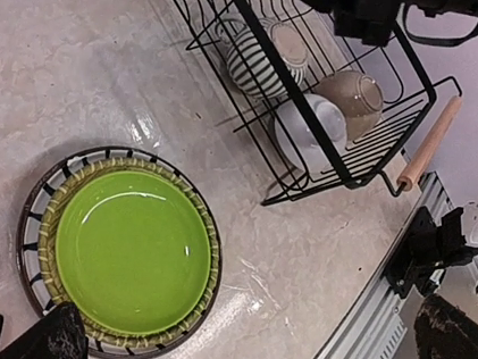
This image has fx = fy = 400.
- gripper to the lime-green plate at column 133, row 243: go left or go right?
= left
- I need the approach-axis distance from the fingertips to the lime-green plate at column 133, row 243. (Unit: cm)
= 20.6
